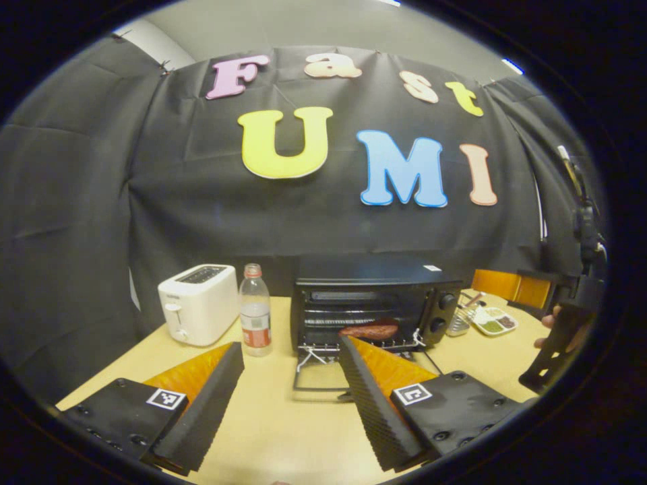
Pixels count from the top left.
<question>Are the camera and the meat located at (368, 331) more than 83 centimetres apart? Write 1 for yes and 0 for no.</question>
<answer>0</answer>
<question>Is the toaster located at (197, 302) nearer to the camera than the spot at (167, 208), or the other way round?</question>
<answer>The toaster located at (197, 302).</answer>
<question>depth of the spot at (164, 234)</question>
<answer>~69.5 centimetres.</answer>
